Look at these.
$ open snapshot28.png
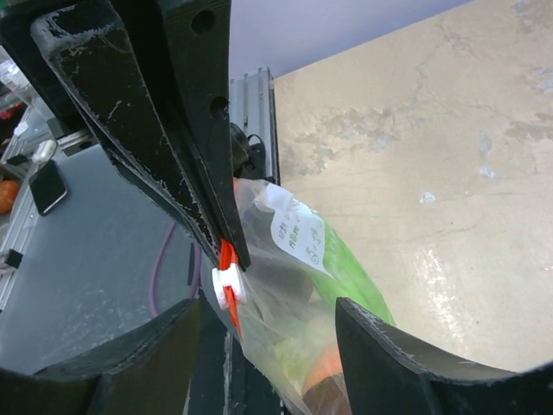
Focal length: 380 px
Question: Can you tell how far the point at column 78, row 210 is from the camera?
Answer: The point at column 78, row 210 sits about 69.6 cm away.

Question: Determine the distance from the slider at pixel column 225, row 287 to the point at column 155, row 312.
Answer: Looks like 38.3 cm.

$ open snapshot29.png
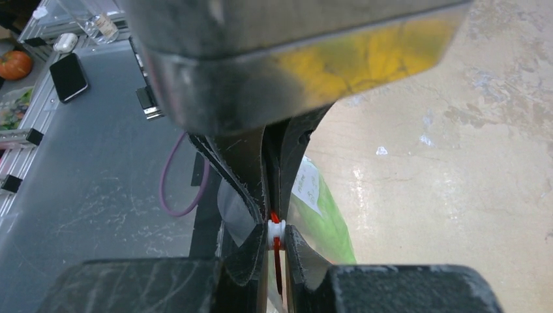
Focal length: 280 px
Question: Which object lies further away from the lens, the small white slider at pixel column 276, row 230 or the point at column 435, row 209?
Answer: I think the point at column 435, row 209.

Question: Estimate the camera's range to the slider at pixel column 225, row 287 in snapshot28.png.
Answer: About 15.2 cm from the camera.

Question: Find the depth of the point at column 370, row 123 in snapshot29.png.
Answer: Estimated at 47.8 cm.

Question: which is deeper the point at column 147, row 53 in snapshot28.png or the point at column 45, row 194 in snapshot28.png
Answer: The point at column 45, row 194 in snapshot28.png is more distant.

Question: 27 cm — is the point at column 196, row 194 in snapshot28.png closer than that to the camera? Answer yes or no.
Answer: yes

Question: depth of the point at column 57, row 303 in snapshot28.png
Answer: Around 58.0 cm.

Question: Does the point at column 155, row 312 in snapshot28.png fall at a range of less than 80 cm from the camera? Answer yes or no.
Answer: yes

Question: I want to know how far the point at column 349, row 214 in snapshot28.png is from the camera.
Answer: I'd estimate 47.0 cm.

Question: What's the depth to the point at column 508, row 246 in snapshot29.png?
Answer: Approximately 35.7 cm.

